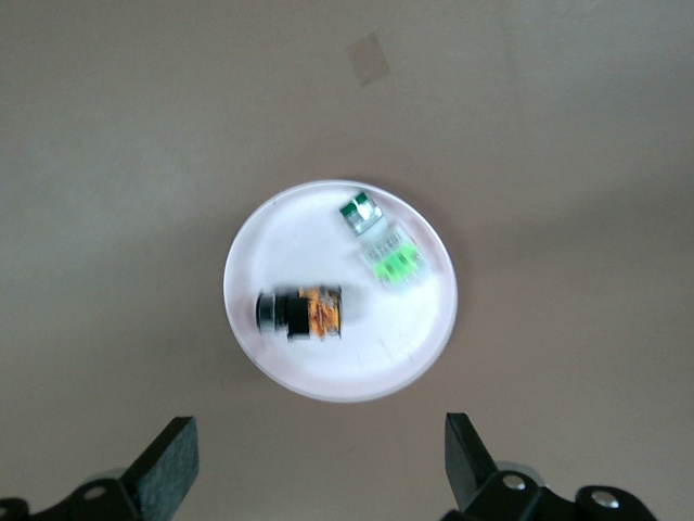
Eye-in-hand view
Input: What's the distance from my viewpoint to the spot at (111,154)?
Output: 13.1 in.
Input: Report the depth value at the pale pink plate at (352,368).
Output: I'd estimate 14.5 in.
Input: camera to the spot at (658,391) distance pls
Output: It's roughly 13.9 in from the lens.
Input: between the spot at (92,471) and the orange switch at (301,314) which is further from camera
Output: I think the spot at (92,471).
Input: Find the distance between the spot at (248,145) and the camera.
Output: It's roughly 12.7 in from the lens.
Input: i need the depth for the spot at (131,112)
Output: Roughly 12.7 in.
